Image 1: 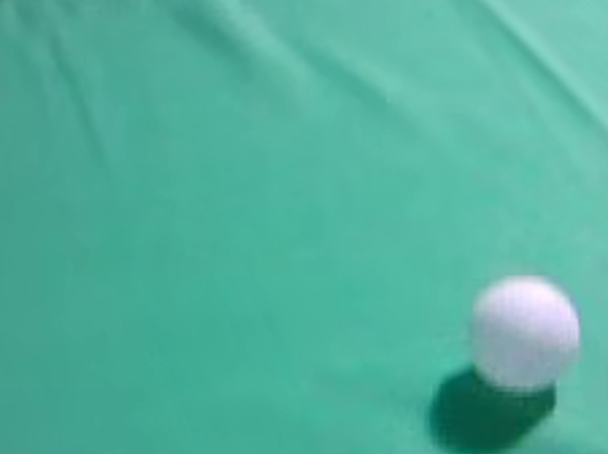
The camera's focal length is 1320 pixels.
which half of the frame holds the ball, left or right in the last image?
Right.
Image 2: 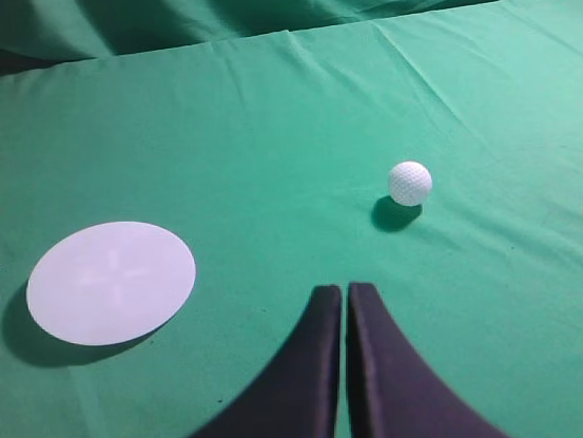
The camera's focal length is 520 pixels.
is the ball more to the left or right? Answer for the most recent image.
Right.
